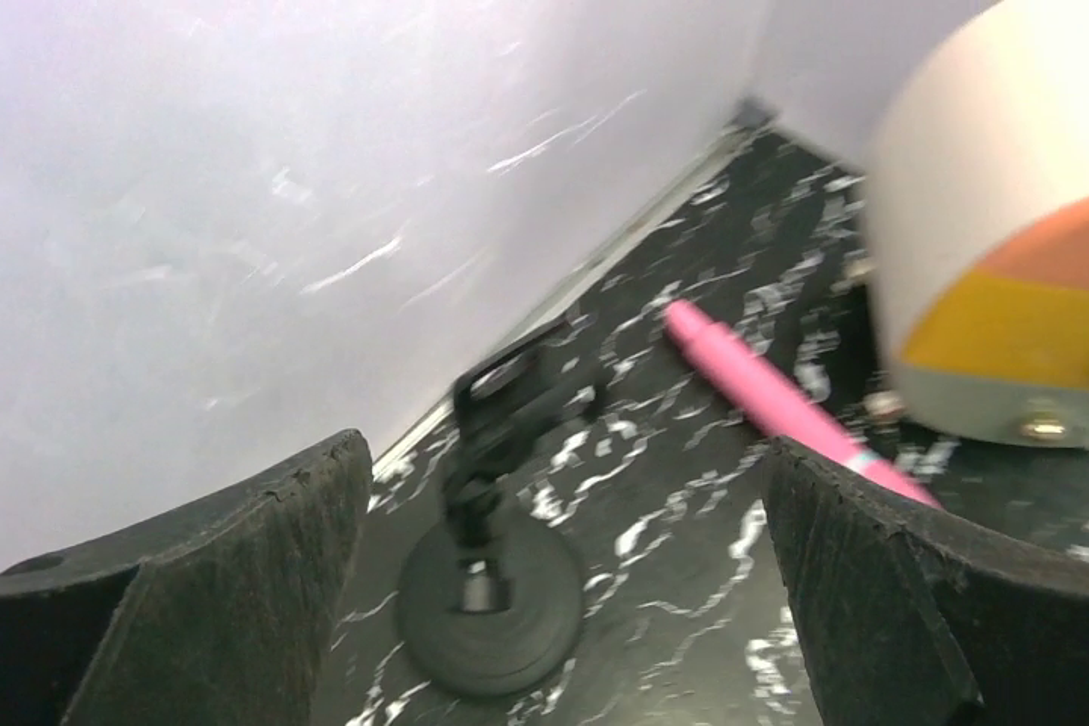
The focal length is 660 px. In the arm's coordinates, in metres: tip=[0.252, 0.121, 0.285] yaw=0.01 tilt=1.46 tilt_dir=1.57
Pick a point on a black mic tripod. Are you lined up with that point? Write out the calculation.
Black mic tripod: at (490, 604)
Where the gripper would land, going straight down: (534, 652)
Offset right in the picture ≈ -0.020 m
Offset up in the picture ≈ -0.003 m
Picture right, in the arm's axes = (cos(yaw), sin(yaw)) = (cos(0.01), sin(0.01)) = (1.000, 0.010)
Picture up, in the arm's axes = (-sin(yaw), cos(yaw)) = (-0.010, 1.000)
Move = offset right × picture right + offset up × picture up = -0.020 × (1.000, 0.010) + (-0.003) × (-0.010, 1.000) = (-0.020, -0.003) m
New position = tip + move = (0.252, 0.121) + (-0.020, -0.003) = (0.232, 0.118) m
Length of the move = √((-0.020)² + (-0.003)²) = 0.02022 m
Lined up (within 0.02 m)? 0.02022 ≥ 0.02, so no
